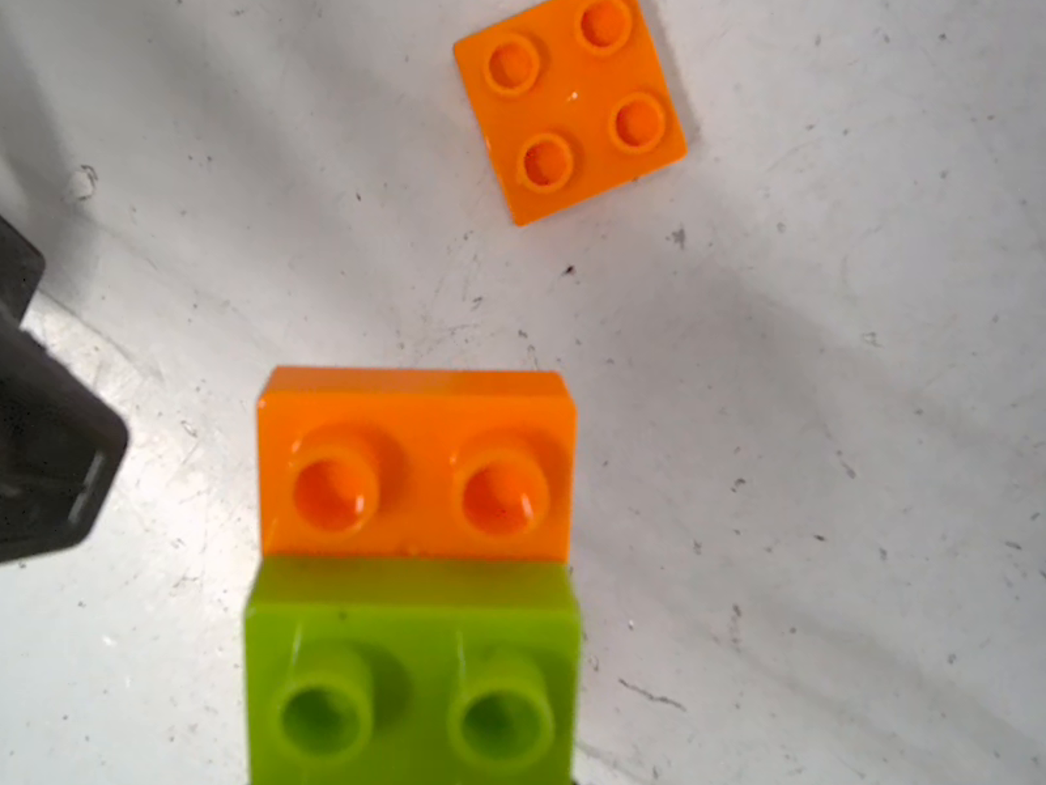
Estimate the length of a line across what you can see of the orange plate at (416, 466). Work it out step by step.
Real size: about 3.2 cm
Opposite edges: (260, 462), (573, 468)
Apparent size = sqrt((573 - 260)^2 + (468 - 462)^2) = 313 px
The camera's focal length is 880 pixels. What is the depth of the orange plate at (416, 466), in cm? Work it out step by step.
Depth = focal length * real size / apparent size = 880 * 3.2 / 313 = 9.0 cm
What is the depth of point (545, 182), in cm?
15.2
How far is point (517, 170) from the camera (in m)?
0.149
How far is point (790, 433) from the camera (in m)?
0.163
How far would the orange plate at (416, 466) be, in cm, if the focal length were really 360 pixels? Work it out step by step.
Depth = focal length * real size / apparent size = 360 * 3.2 / 313 = 3.7 cm
